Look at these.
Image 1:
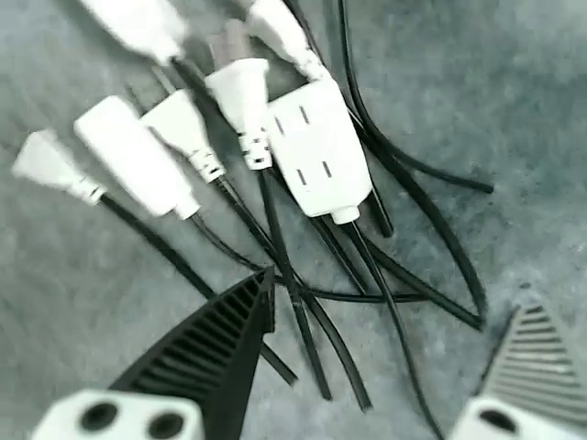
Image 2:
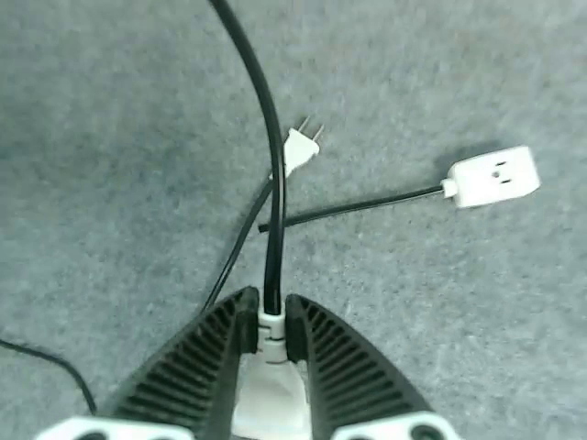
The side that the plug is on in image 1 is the left.
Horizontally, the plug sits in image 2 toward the right.
